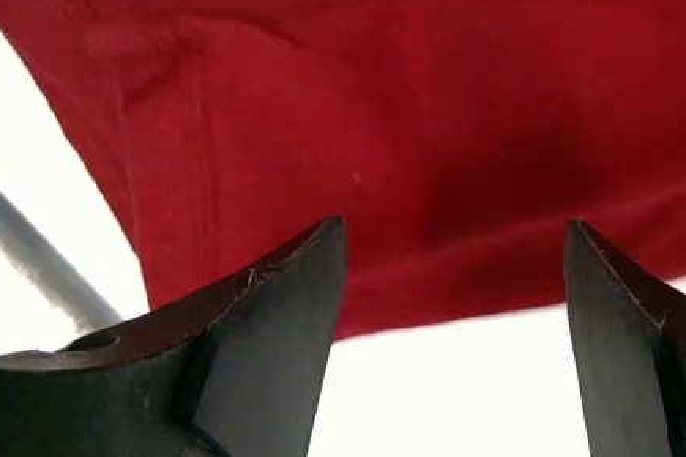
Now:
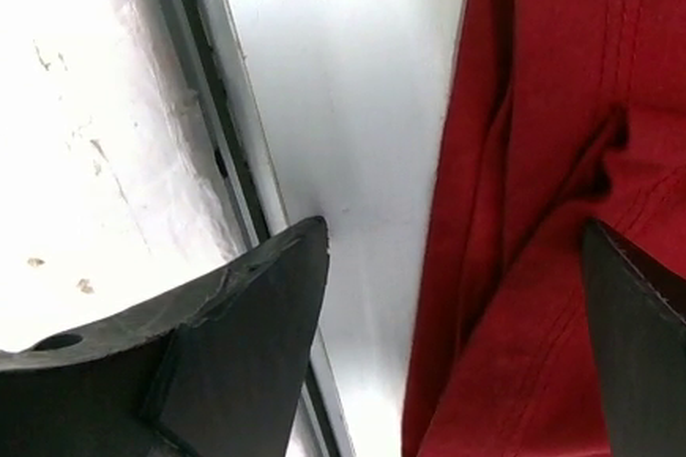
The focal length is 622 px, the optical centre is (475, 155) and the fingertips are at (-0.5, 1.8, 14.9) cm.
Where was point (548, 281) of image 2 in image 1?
[157, 159]
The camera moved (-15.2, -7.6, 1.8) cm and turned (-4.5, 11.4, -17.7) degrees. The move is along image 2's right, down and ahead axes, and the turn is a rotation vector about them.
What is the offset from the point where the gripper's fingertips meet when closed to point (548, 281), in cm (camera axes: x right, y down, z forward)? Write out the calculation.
In image 1: (157, 159)
Lens distortion: small
Corrected for the turn = (157, 159) rotated by (4.5, -11.4, 17.7) degrees = (3, -24)
Shift in x = 3 - 548 = -545 px
Pixels from centre = 3 - 475 = -472 px
Depth = (focal length * move right - pixels from centre * move ahead) / shift = (622 * (-15.2) - (-472) * 1.8) / (-545) = (-9454.4 - (-849.6)) / (-545) = -8604.8 / (-545) = 15.8 cm
Right of the camera = (x - centre x) * depth / focal length = (548 - 475) * 15.8 / 622 = 1.9 cm
Down from the camera = (y - centre y) * depth / focal length = (281 - 155) * 15.8 / 622 = 3.2 cm
From the fingertips = (right, down, depth) - fingertips = (1.9, 3.2, 15.8) - (-0.5, 1.8, 14.9) = (2.4, 1.4, 0.9) cm
Between the fingers? maybe
